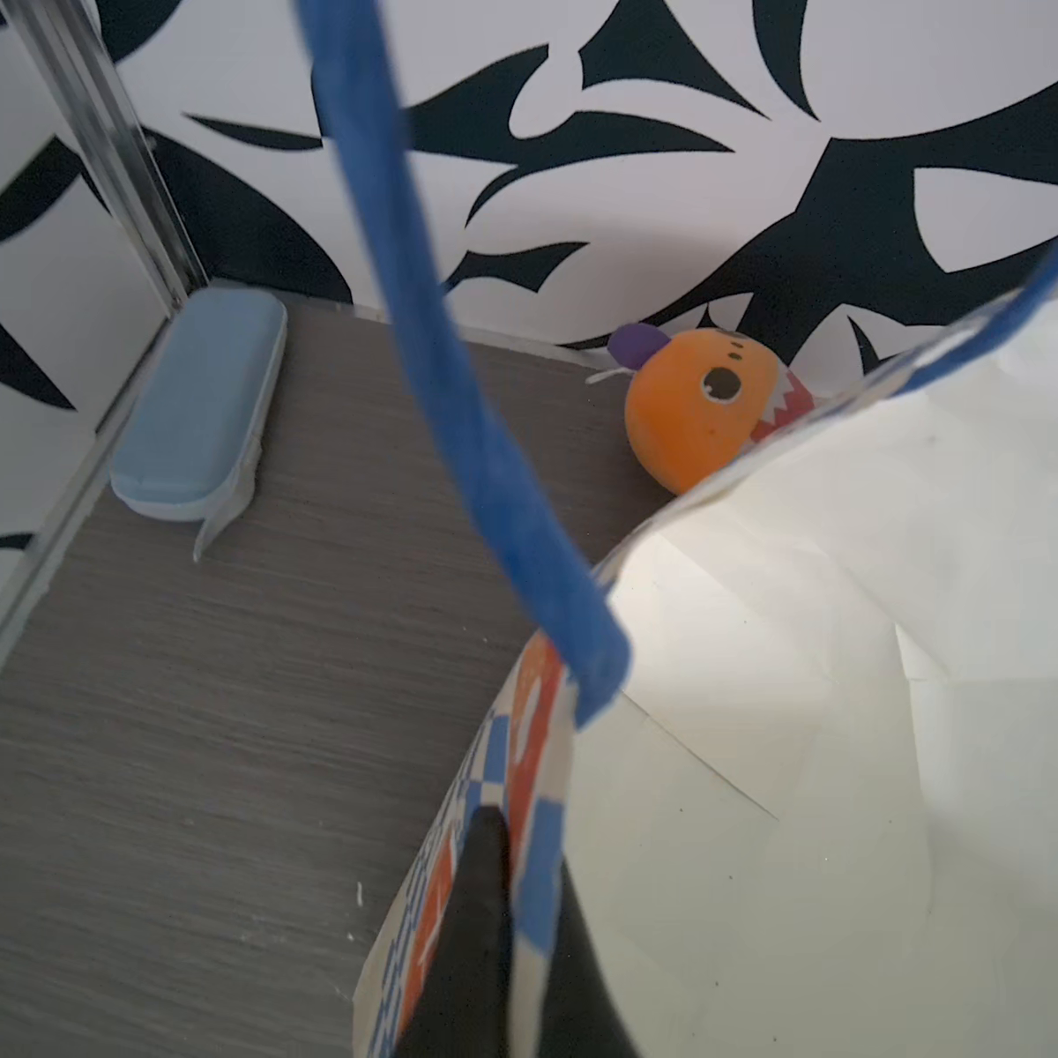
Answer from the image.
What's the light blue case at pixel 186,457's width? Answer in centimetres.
about 8.7 cm
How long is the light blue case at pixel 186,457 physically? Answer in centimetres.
about 18.2 cm
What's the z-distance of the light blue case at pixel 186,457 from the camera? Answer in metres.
about 0.384 m
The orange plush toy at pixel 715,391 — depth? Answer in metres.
about 0.368 m
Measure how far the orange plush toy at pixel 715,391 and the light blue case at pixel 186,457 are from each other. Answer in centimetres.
about 34.1 cm
